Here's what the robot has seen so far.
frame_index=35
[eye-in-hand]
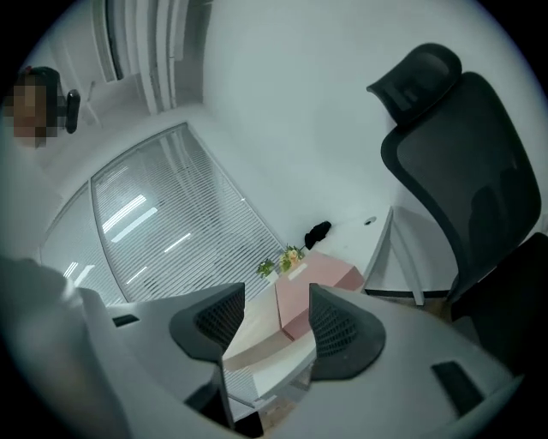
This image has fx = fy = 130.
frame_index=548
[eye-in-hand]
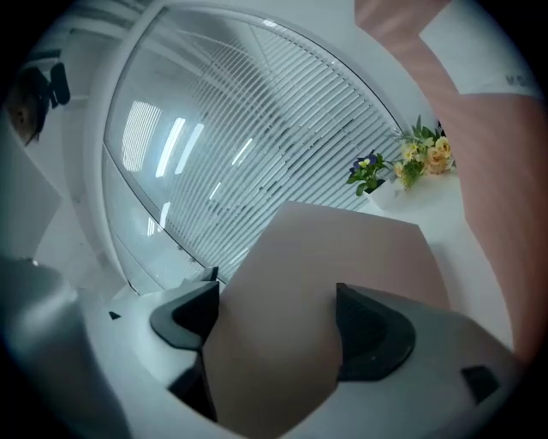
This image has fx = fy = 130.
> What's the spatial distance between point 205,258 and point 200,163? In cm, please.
Around 52.3 centimetres.
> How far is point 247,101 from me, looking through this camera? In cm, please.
Around 34.2 centimetres.
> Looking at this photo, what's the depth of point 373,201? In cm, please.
Around 28.9 centimetres.
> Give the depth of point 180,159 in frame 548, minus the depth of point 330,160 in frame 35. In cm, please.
-14.8 centimetres.
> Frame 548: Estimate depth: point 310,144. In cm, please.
Around 37.1 centimetres.
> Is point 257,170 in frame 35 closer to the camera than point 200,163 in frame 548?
No.
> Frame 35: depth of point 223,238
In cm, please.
Around 82.9 centimetres.
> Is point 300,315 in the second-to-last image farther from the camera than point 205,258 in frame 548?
No.
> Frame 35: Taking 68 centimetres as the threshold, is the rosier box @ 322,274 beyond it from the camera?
No.
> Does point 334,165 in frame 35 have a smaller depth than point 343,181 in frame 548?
No.
